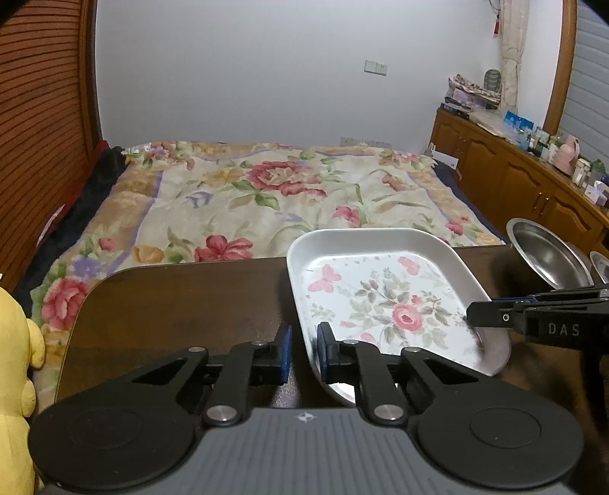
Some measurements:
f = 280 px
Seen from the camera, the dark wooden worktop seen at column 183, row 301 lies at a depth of 17.4 cm.
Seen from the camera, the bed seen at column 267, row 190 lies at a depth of 83.7 cm.
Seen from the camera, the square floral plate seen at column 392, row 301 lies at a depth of 19.8 cm.
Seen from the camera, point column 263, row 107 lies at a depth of 158.5 cm.
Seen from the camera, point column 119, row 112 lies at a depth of 133.6 cm.
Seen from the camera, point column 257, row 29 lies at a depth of 122.9 cm.
